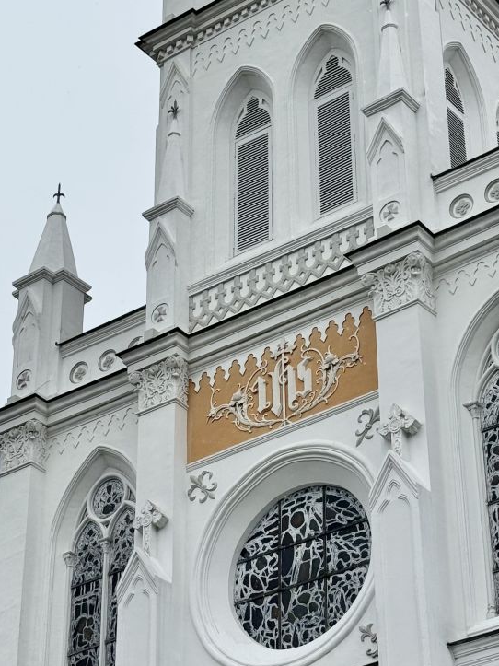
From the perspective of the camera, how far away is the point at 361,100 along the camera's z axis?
27.3 meters

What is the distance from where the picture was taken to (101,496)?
27.1 meters

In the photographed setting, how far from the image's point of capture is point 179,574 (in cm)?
2467

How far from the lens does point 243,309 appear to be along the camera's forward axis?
26.4 m

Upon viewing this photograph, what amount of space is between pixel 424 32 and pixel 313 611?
9441 mm

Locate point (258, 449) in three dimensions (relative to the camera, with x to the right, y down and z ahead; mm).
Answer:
(127, 1684, 24933)

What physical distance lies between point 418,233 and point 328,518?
13.8 feet

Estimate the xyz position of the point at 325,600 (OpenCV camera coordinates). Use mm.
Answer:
(1039, 3653, 23511)

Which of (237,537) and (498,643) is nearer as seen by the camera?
(498,643)

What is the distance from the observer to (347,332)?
976 inches

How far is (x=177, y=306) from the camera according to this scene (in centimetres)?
2717

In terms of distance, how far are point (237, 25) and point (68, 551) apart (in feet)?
31.7

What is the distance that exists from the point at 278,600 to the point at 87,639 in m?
3.53

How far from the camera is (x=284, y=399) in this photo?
2506 centimetres

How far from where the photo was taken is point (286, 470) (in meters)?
24.7

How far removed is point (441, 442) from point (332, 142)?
6613mm

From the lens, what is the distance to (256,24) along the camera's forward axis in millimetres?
29656

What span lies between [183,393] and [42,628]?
4.18 m

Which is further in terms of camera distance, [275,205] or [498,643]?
[275,205]

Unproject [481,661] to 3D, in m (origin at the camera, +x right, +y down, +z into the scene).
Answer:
(2.84, 4.01, 20.99)
